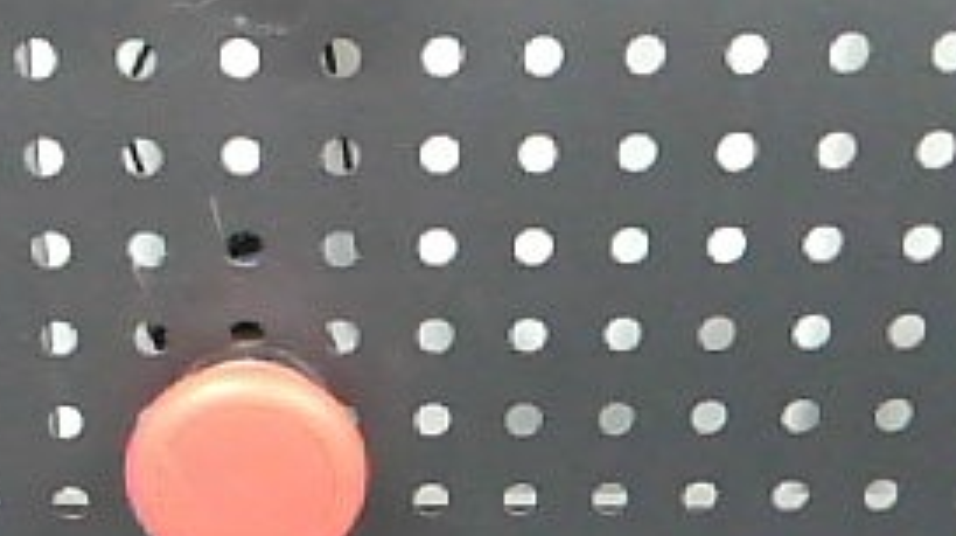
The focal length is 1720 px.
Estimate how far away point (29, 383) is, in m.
0.292
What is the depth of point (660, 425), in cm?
29.5
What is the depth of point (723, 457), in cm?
29.8
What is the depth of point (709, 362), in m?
0.290
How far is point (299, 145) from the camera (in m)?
0.274
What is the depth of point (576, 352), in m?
0.290
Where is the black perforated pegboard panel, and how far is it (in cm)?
(859, 197), 27.9 cm
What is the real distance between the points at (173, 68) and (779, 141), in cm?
9.7
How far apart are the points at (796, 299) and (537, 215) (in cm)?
4.6
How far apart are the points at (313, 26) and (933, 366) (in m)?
0.120
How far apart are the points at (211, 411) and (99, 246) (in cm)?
3.5
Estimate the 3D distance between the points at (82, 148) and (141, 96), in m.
0.013
